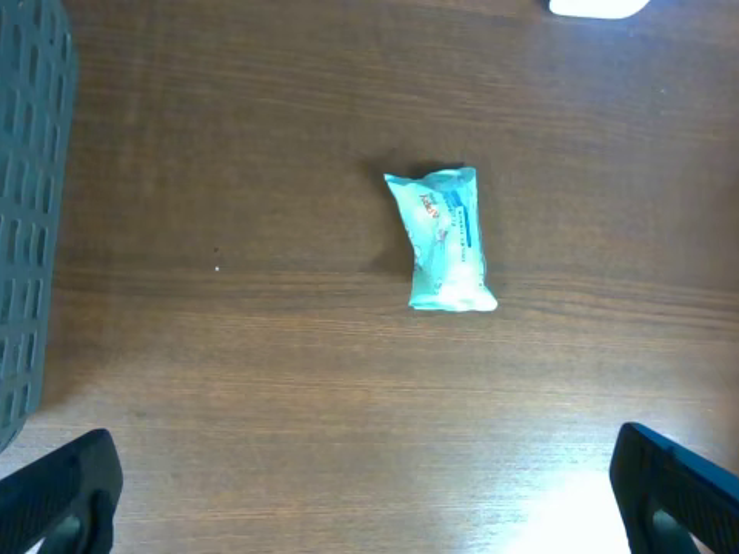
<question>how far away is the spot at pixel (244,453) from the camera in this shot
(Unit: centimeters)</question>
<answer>The spot at pixel (244,453) sits about 41.1 cm away.</answer>
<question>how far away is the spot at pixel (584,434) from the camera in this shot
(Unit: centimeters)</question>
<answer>The spot at pixel (584,434) sits about 45.1 cm away.</answer>
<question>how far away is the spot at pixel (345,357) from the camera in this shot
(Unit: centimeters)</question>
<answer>The spot at pixel (345,357) sits about 42.6 cm away.</answer>
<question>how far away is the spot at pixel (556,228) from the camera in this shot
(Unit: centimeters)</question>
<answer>The spot at pixel (556,228) sits about 45.6 cm away.</answer>
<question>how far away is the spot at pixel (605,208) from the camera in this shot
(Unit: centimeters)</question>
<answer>The spot at pixel (605,208) sits about 46.4 cm away.</answer>
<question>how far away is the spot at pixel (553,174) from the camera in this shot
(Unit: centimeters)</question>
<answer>The spot at pixel (553,174) sits about 45.8 cm away.</answer>
